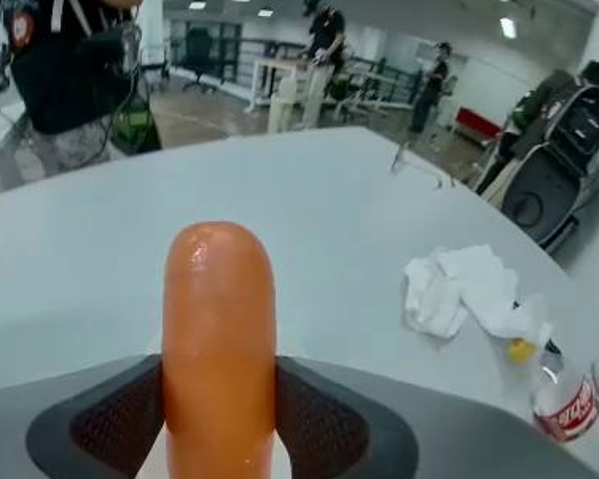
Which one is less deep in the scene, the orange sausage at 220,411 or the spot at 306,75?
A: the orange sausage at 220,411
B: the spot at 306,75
A
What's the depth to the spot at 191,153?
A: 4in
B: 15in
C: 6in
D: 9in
B
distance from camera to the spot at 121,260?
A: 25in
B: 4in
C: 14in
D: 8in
D
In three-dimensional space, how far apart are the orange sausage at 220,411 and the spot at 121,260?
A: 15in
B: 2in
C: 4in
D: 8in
D
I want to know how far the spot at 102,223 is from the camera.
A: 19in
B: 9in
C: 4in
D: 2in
B
